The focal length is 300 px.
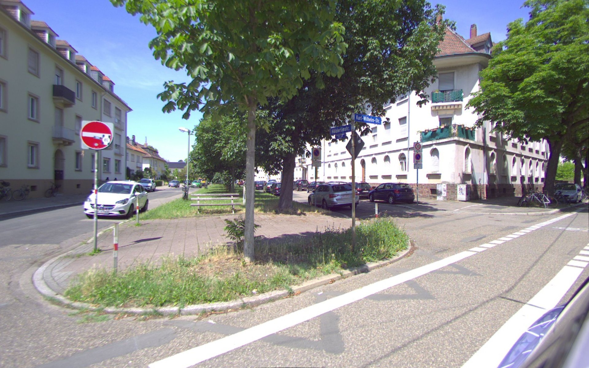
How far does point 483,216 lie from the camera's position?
13.3 meters

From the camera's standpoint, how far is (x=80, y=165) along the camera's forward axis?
29.3 m

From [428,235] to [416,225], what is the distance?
202 centimetres

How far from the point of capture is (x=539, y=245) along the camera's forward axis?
728 centimetres

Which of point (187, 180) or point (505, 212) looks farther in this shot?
point (187, 180)

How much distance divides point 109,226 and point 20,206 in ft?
34.4

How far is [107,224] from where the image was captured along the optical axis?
1101 cm

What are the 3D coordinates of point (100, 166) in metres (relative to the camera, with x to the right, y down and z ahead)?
(-21.15, -1.53, 33.85)

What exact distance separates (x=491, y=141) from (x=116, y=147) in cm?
4068

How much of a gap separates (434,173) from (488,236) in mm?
14577

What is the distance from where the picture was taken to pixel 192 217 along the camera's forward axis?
1141 centimetres

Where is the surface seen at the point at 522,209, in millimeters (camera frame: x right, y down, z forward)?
(11938, 1434, 15670)

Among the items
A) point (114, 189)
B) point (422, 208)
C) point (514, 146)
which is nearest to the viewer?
point (114, 189)

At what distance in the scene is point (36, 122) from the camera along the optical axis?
2233 centimetres

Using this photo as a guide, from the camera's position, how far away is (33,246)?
7.24 meters

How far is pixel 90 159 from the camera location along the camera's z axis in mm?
31703

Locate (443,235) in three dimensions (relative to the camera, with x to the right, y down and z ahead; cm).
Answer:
(438, 153, 873)

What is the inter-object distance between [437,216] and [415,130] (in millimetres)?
12848

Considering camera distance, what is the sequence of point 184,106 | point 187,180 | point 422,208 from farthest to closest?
point 187,180 > point 422,208 > point 184,106

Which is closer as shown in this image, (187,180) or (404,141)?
(187,180)

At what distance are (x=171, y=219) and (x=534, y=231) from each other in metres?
12.1

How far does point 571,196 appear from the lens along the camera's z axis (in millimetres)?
22211

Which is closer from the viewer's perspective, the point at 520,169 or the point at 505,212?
the point at 505,212
